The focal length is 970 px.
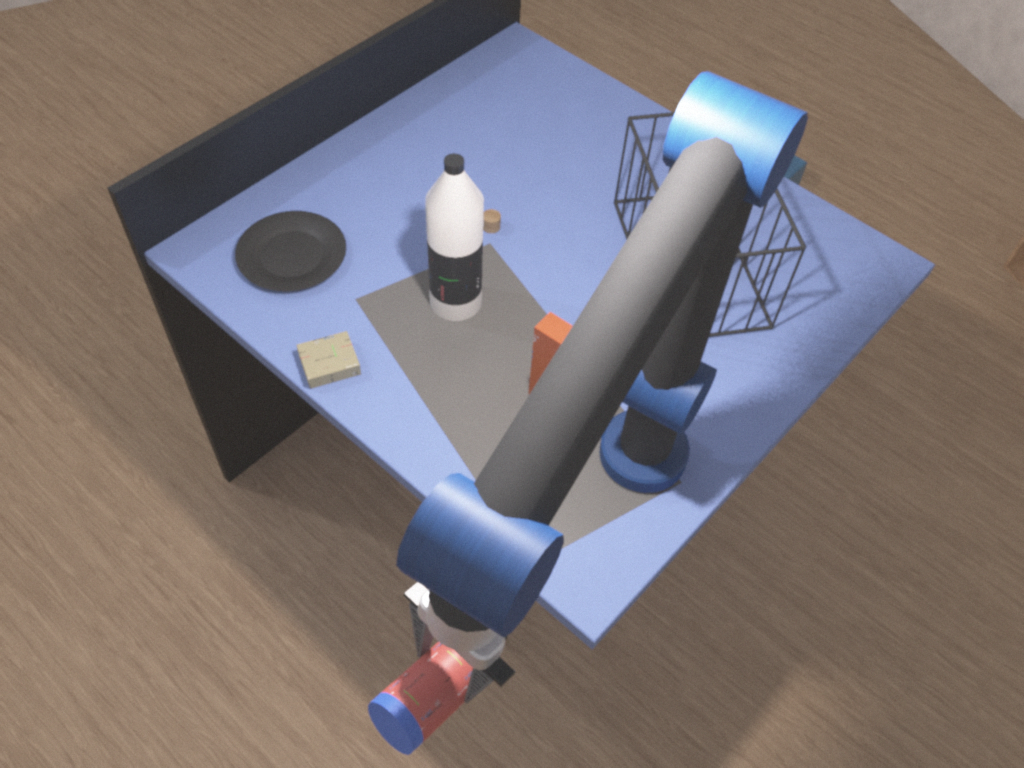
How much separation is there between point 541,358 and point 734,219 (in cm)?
47.8

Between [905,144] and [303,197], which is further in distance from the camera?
[905,144]

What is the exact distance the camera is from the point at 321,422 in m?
2.430

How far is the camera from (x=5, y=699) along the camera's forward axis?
2.006 metres

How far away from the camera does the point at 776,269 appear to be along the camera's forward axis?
1.584 meters

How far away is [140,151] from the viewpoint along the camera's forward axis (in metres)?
2.978

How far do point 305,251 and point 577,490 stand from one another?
653 mm

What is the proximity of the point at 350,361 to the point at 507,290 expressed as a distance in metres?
0.308

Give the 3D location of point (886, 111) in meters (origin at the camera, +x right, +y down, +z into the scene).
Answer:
(1.247, -0.907, 3.230)

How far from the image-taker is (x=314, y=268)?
1673 millimetres

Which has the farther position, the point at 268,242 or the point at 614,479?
the point at 268,242

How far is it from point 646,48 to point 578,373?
2.796 meters

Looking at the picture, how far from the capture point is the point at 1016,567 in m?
2.271

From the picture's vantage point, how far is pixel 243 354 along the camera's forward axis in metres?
2.068

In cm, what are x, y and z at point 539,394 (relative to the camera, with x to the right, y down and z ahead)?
(2.5, 0.9, 87.3)

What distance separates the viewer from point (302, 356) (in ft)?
5.034

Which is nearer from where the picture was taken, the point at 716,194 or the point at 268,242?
the point at 716,194
